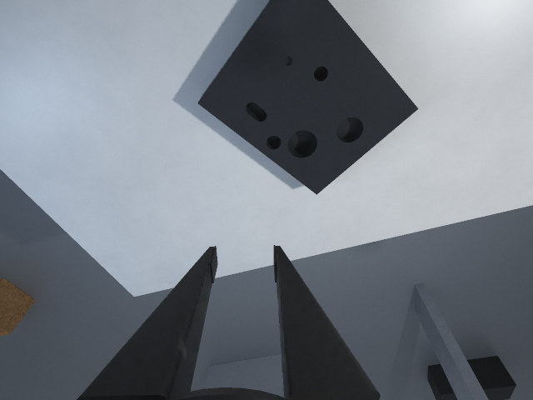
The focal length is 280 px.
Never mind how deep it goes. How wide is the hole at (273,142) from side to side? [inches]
0.8 inches.
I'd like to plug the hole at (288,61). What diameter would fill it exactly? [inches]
0.4 inches.
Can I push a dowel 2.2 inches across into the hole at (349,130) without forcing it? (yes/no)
No.
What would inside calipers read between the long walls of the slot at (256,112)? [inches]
0.6 inches.
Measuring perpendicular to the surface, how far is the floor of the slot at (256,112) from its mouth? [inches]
0.7 inches.
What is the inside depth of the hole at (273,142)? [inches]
0.7 inches.
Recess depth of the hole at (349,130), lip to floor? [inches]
0.6 inches.
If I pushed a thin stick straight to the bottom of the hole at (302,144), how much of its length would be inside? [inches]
0.9 inches.
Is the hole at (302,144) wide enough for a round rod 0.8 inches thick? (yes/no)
Yes.
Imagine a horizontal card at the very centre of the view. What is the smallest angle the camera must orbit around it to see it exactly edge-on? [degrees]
53°.
